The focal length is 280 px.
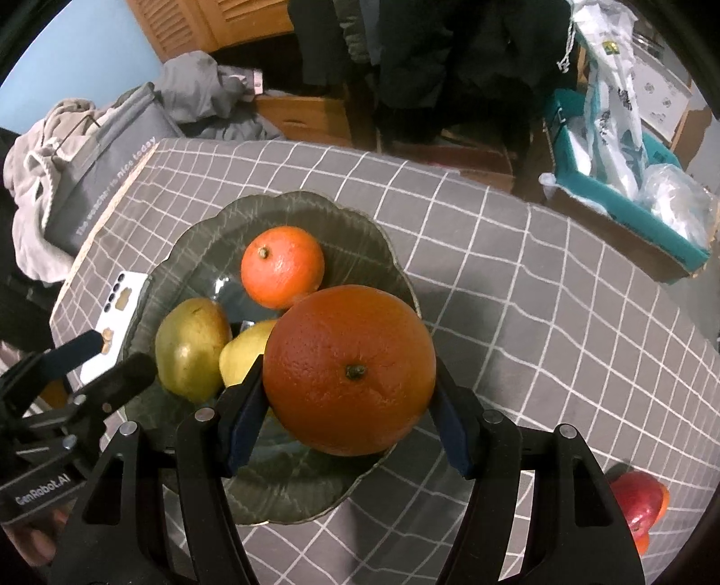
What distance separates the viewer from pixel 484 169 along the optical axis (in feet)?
1.65

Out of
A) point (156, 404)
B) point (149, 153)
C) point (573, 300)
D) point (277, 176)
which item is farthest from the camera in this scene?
point (149, 153)

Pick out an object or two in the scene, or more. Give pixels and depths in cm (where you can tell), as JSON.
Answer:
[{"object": "green pear", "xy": [194, 355], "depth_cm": 16.2}, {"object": "white phone", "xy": [121, 310], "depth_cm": 25.0}, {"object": "red fruit", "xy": [638, 500]}, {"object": "teal box", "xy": [630, 221]}, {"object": "dark glass plate", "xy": [200, 228]}, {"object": "yellow pear", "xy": [245, 348], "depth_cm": 15.5}]

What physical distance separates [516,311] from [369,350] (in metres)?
0.13

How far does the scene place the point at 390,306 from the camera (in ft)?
0.31

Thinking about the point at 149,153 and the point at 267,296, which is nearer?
the point at 267,296

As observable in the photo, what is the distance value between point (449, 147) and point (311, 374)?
2.101ft

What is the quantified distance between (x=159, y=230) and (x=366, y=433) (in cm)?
36.0

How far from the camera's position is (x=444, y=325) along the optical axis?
178mm

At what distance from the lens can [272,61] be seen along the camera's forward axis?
0.64 metres

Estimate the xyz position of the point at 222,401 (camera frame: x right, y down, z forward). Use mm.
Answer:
(-41, 36, 79)

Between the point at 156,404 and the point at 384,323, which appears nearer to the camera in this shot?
the point at 384,323

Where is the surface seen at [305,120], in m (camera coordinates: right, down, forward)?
(-0.120, -0.482, 0.675)

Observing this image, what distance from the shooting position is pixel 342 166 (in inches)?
9.74

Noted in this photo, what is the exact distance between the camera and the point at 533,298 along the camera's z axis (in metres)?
0.16

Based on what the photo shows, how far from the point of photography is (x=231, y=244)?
0.23m

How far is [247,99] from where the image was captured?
0.66 m

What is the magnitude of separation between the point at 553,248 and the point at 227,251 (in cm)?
27.5
